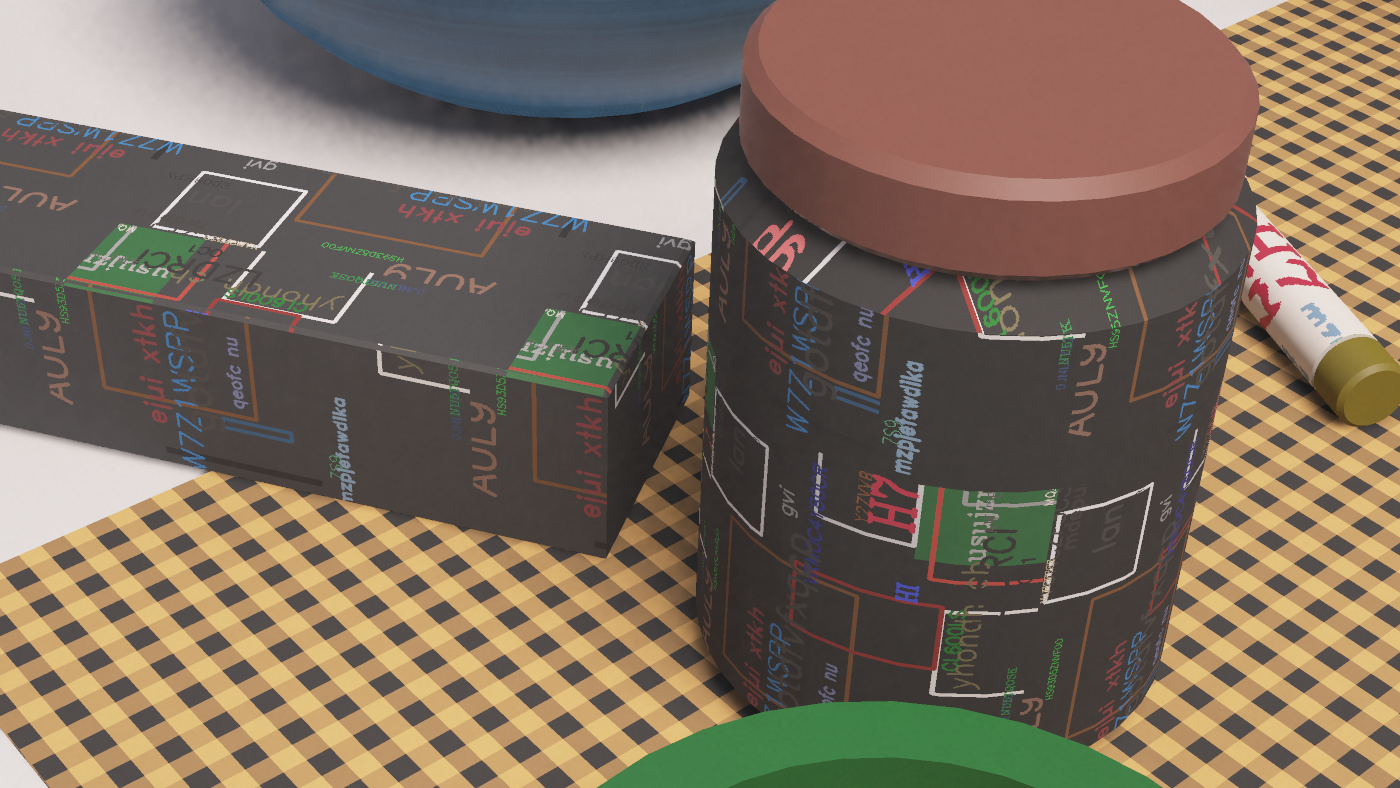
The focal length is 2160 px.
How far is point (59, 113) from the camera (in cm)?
48.3
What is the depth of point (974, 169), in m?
0.267
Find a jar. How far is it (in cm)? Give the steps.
Location: (967, 349)
Endpoints: (707, 354), (1223, 377)
Size in the image = √((1223 − 707)² + (377 − 354)²) = 517 px
Real size ≈ 7.2 cm
Distance from the camera = focal length × real size / size in the image = 2160 × 7.2 / 517 = 30.1 cm
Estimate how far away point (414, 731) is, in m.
0.333
